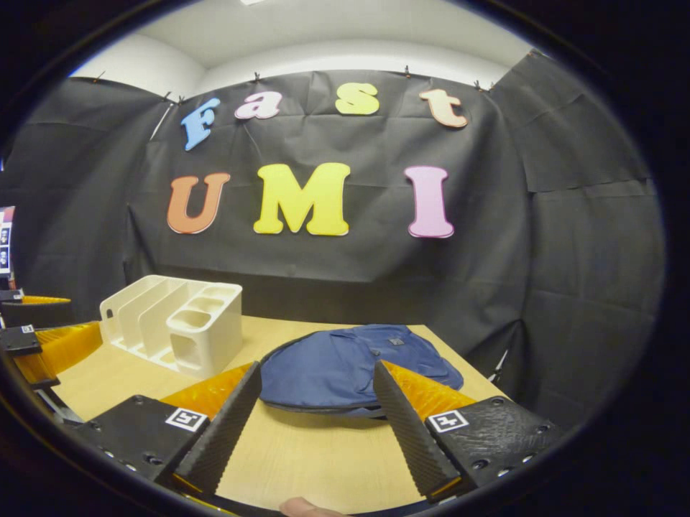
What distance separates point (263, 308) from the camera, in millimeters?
Its depth is about 797 millimeters.
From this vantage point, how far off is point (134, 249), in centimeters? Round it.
It's 78 centimeters away.
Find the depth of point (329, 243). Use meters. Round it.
Its depth is about 0.80 meters.
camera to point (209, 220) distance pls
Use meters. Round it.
Approximately 0.80 meters.
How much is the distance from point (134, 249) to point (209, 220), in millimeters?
Straight line: 505 millimeters.
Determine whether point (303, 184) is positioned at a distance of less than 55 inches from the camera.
Yes.
